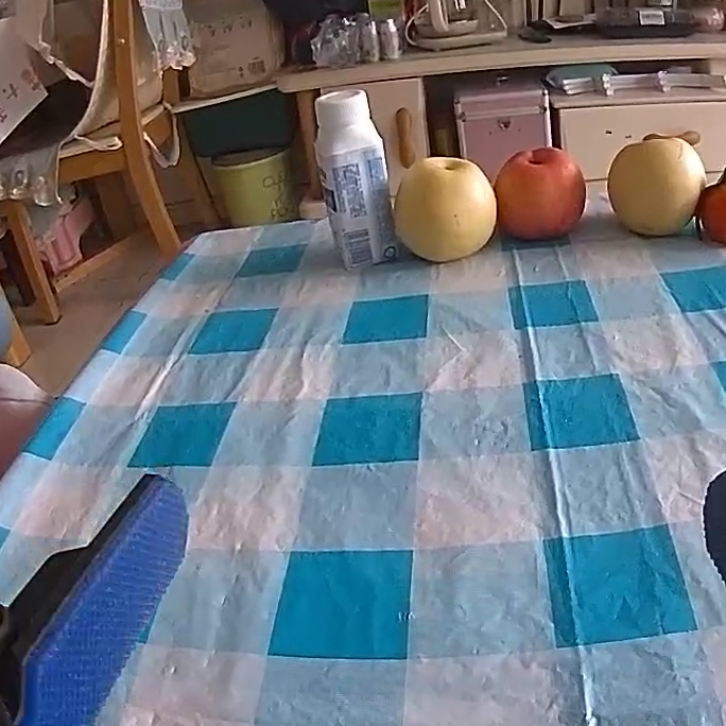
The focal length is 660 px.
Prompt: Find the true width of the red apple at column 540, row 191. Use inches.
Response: roughly 2.8 inches

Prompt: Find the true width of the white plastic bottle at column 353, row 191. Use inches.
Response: roughly 2.0 inches

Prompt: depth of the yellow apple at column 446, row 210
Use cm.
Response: About 47.5 centimeters from the camera.

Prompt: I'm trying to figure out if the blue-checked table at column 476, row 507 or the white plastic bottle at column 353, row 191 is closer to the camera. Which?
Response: Looks like the blue-checked table.

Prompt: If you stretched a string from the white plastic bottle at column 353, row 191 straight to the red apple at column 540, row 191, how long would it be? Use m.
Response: Approximately 0.142 meters.

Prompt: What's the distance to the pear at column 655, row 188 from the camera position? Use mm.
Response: Roughly 480 millimeters from the viewpoint.

